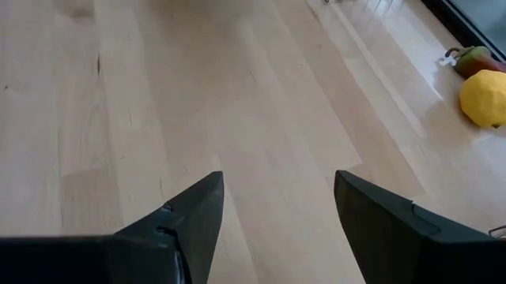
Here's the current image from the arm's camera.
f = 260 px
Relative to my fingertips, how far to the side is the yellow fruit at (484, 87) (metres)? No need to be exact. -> 0.24 m right
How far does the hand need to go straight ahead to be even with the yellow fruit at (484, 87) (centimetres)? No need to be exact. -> about 19 cm
